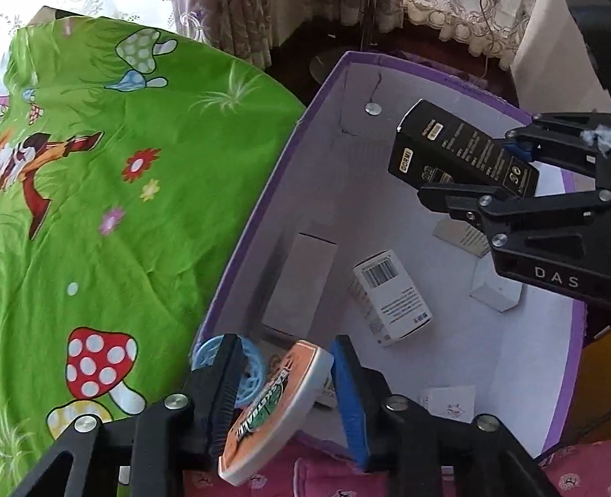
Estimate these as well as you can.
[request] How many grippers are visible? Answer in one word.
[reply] Two
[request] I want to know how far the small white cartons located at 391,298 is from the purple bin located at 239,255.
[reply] roughly 12.7 centimeters
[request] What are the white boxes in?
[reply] The white boxes are in a bin with purple edges.
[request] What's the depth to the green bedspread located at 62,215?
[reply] roughly 18.7 centimeters
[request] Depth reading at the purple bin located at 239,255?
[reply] roughly 17.3 centimeters
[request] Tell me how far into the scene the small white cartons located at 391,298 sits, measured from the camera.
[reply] roughly 23.6 centimeters
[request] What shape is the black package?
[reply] The black package is a rectangular box.
